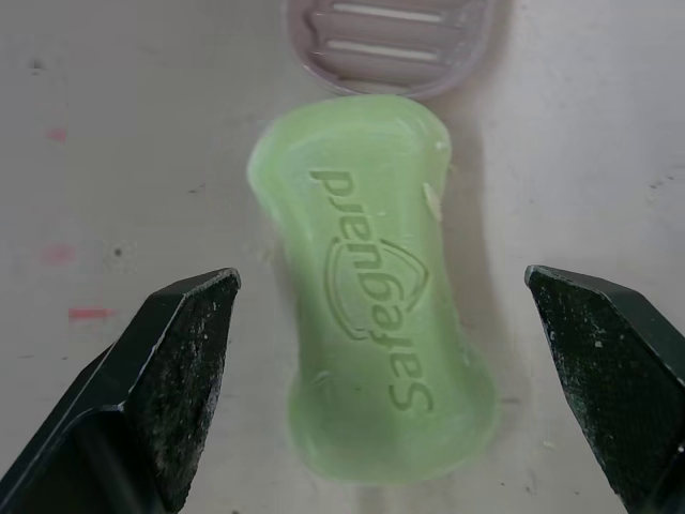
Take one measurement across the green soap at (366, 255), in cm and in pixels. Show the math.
True span ≈ 9.3 cm
Edges: (341, 99), (404, 481)
Span in pixels = √((404 − 341)² + (481 − 99)²) = 387 px
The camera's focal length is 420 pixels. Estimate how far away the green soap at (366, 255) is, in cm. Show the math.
Distance from the camera = focal length × true span ÷ span in pixels = 420 × 9.3 ÷ 387 = 10.1 cm
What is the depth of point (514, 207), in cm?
12.5
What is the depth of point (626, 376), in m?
0.07
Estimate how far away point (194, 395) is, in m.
0.07
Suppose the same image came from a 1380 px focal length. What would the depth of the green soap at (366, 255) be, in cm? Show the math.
Distance from the camera = focal length × true span ÷ span in pixels = 1380 × 9.3 ÷ 387 = 33.2 cm
